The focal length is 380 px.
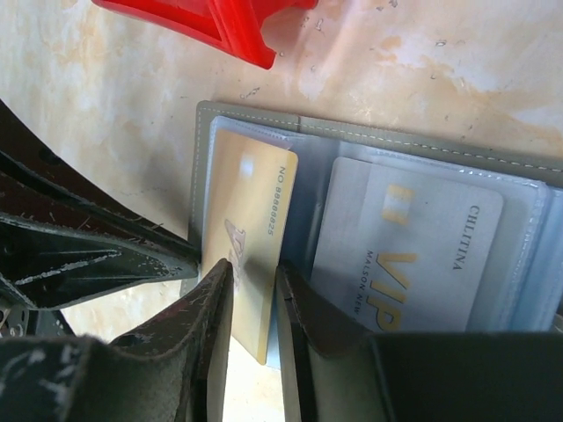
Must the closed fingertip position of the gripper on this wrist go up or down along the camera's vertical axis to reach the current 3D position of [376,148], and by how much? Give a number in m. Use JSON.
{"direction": "up", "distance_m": 0.043}

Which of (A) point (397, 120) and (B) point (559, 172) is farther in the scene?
(A) point (397, 120)

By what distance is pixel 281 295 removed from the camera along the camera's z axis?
11.7 cm

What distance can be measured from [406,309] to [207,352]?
0.205 ft

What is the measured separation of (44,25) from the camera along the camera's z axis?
29.1 centimetres

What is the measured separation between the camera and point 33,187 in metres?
0.15

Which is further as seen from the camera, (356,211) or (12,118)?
(12,118)

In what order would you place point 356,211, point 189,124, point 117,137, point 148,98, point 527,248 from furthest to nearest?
point 117,137
point 148,98
point 189,124
point 356,211
point 527,248

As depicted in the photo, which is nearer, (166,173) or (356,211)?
(356,211)

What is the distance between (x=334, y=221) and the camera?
0.13 meters

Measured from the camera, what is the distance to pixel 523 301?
10.4 cm

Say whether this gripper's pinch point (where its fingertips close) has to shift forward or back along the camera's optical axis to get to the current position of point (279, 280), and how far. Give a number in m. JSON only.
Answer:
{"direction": "back", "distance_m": 0.021}

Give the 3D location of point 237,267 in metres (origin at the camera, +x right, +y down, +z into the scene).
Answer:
(-0.018, 0.023, 0.155)

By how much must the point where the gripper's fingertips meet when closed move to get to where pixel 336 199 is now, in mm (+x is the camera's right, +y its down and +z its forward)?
(29, -26, -17)

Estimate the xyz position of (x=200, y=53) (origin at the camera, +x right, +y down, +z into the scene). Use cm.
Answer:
(-4.0, -7.7, 18.4)

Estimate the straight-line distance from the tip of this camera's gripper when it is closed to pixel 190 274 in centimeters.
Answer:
4.6

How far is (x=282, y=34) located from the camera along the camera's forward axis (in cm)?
15.3

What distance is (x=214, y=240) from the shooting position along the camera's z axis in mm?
169

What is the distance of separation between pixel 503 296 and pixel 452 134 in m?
0.05

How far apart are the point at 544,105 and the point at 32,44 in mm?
361

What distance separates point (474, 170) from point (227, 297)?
0.09 meters

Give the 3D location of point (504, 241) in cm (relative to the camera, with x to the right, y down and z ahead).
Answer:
(6.0, 0.8, 10.4)

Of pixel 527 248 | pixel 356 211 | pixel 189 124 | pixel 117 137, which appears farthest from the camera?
pixel 117 137

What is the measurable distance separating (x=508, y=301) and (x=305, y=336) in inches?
2.42

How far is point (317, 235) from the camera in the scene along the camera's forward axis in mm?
145

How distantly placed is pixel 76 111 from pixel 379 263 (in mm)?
246

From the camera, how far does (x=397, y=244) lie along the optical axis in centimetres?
11.9
